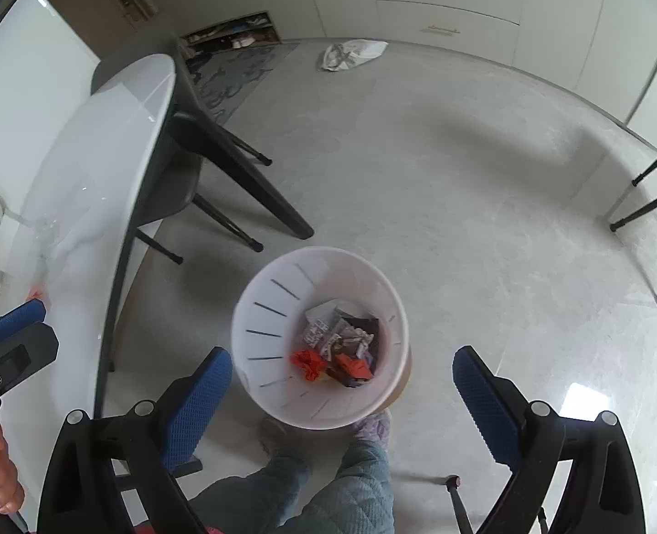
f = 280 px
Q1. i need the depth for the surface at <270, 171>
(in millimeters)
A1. 1167 millimeters.

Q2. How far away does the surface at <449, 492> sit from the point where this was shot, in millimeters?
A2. 621 millimeters.

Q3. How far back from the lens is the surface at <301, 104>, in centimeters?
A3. 127.7 centimeters.

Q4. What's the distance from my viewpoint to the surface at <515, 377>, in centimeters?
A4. 68.8 centimeters.

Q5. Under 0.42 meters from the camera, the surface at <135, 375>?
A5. No.

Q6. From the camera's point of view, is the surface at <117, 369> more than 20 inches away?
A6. Yes.

